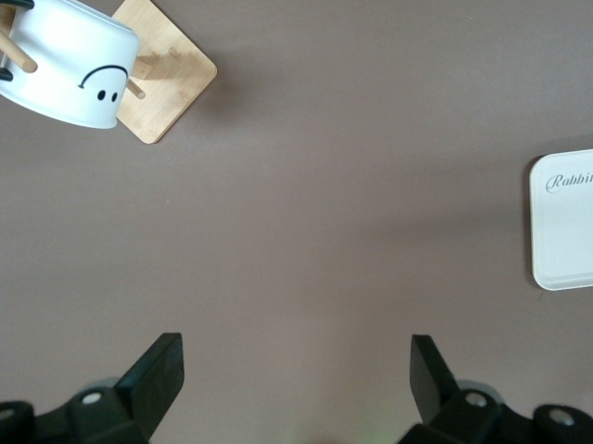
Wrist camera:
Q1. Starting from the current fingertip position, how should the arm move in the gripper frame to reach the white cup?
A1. 17.9 centimetres to the left, 17.5 centimetres up, 15.4 centimetres forward

